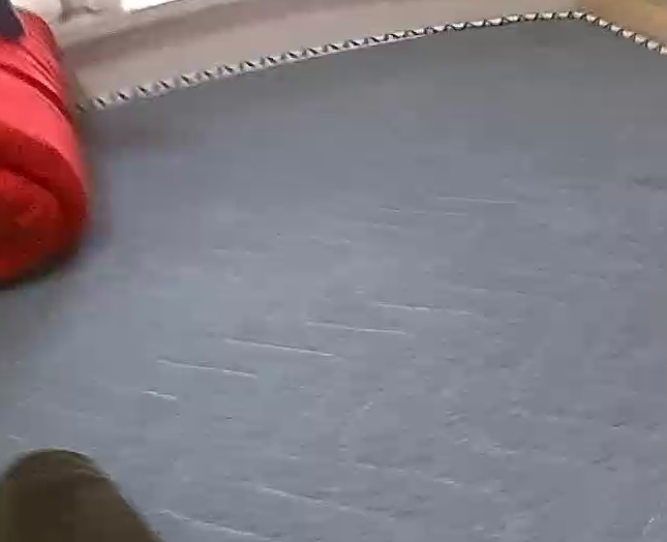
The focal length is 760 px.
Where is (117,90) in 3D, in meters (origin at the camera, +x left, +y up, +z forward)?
(0.307, 0.277, 1.110)

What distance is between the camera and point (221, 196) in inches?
27.88

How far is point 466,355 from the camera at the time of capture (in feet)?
1.48

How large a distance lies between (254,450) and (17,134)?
39.4 centimetres

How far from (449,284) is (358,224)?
12.0 cm

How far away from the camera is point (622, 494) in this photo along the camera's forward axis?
339mm

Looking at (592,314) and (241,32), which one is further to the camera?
(241,32)

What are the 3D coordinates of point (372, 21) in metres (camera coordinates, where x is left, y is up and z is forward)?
(-0.071, 0.385, 1.157)

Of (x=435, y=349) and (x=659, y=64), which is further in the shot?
(x=659, y=64)

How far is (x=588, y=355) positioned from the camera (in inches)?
16.98

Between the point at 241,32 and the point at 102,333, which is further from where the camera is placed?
the point at 241,32

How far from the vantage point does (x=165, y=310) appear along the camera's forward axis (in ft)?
1.79

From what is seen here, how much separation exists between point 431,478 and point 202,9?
0.91 meters

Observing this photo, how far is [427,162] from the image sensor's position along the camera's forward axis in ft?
2.29

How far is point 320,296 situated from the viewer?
1.737ft

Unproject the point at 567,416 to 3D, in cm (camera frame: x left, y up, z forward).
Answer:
(-12.4, -7.0, 39.2)

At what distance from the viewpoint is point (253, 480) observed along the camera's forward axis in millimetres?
385

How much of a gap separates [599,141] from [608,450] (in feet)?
1.33

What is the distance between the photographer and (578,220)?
569mm

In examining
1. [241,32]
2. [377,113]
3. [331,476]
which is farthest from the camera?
[241,32]

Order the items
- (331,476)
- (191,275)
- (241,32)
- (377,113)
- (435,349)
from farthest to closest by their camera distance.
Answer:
1. (241,32)
2. (377,113)
3. (191,275)
4. (435,349)
5. (331,476)

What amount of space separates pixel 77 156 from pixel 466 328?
435mm

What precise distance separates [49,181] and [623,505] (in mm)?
535
